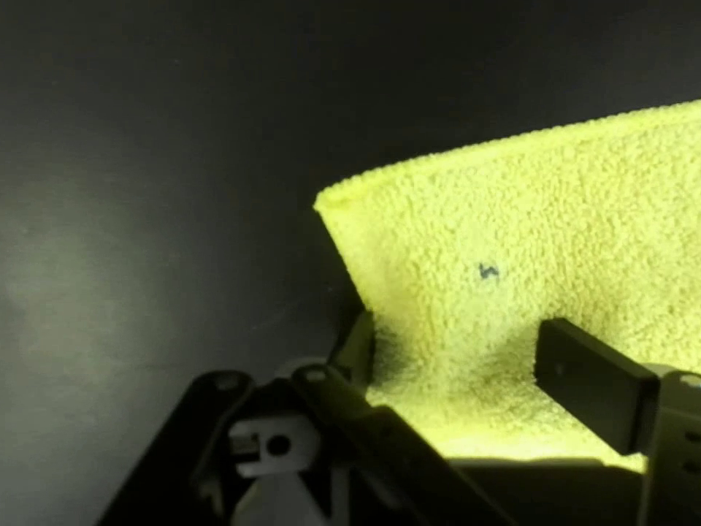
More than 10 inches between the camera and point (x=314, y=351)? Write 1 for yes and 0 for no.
0
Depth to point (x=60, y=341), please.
17.3 centimetres
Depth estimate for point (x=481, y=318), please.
15.7 centimetres
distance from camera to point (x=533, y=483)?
9.0 centimetres
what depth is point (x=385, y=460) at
8.8 centimetres
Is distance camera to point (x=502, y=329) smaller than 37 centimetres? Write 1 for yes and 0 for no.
1
